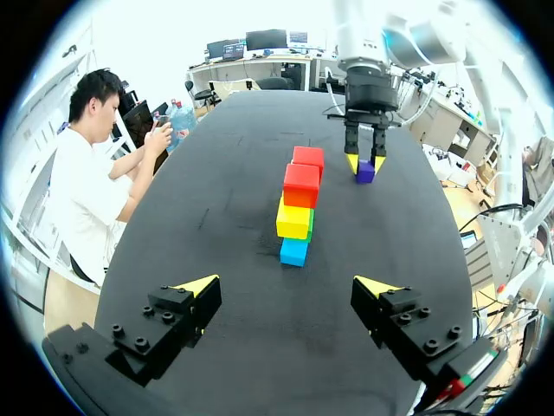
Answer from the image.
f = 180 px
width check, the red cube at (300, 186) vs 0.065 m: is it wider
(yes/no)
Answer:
No.
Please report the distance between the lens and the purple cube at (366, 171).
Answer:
About 0.289 m.
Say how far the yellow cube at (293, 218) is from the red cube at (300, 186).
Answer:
About 0.032 m.
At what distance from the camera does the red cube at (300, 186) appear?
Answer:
About 0.157 m.
